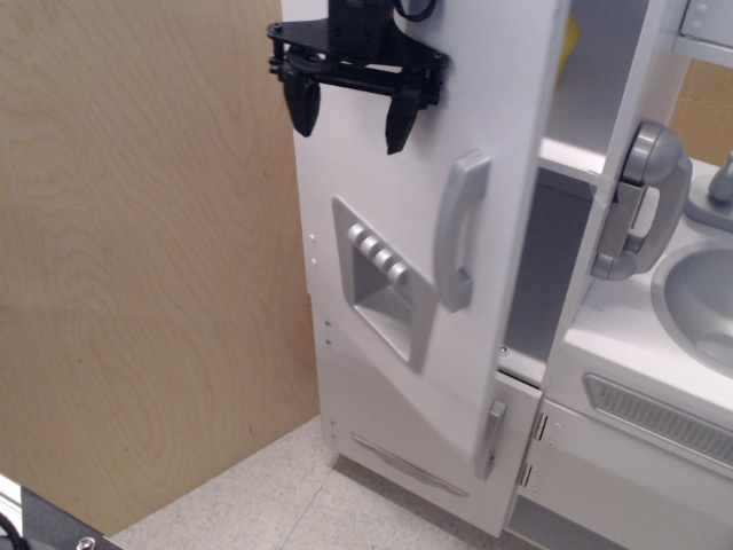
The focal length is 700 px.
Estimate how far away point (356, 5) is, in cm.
35.4
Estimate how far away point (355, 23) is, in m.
0.363
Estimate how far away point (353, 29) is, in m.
0.366
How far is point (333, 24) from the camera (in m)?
0.367
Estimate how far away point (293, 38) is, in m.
0.387
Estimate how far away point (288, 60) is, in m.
0.398
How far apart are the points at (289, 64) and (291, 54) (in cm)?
0.6
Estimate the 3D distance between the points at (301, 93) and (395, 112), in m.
0.056
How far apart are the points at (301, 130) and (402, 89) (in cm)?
7.4
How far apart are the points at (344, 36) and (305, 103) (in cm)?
5.4
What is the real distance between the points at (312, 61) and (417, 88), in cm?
6.5
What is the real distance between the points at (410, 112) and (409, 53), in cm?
3.3
